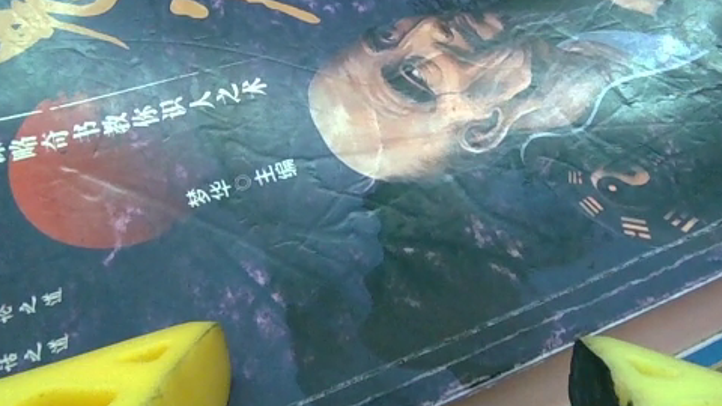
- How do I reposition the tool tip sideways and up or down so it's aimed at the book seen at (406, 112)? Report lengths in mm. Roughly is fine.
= right by 1; up by 25
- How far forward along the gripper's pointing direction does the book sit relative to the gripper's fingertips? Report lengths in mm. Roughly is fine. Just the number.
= 46
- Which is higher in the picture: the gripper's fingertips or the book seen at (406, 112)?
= the book seen at (406, 112)
